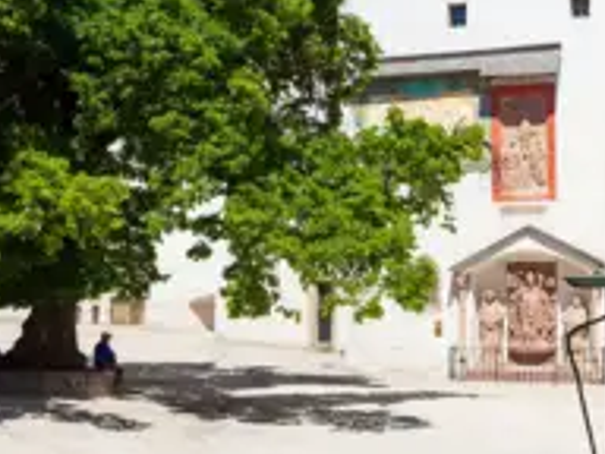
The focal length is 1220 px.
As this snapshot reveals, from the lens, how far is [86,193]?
19.7 m

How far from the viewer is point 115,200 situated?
19912 mm

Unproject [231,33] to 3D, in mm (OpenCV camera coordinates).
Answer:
(-1208, -3394, 21534)

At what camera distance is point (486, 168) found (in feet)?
106

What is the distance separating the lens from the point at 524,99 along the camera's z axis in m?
32.3

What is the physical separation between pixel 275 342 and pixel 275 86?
21.0 m

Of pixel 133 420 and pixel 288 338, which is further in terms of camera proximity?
pixel 288 338

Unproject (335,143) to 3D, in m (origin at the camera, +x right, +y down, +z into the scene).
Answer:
(0.64, -1.57, 22.99)

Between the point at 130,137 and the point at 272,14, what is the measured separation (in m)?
3.34

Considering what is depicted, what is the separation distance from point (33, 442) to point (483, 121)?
17.3 m

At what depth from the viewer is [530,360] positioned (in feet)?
105

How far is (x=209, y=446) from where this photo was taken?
19.6m

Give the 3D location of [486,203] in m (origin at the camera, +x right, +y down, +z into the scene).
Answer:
(5.01, -0.62, 32.84)

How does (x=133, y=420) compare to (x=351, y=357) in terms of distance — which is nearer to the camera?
(x=133, y=420)

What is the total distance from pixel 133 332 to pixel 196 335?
2300 mm

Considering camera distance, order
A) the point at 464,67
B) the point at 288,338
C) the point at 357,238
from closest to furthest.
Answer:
the point at 357,238 < the point at 464,67 < the point at 288,338

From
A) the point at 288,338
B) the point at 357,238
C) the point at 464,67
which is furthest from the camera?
the point at 288,338

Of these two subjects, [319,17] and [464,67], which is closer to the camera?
[319,17]

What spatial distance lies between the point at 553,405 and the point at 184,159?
10811mm

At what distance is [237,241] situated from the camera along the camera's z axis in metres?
21.2

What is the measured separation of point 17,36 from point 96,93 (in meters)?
1.68

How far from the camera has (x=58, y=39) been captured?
2263 centimetres

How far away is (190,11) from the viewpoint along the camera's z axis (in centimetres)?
2154
